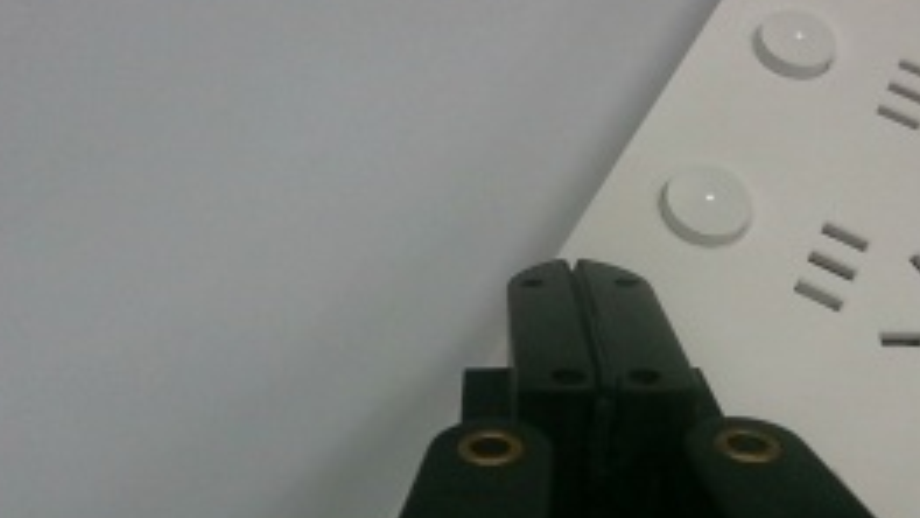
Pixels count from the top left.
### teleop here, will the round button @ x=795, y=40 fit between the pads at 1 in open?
yep

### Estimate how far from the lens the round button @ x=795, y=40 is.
about 5 in

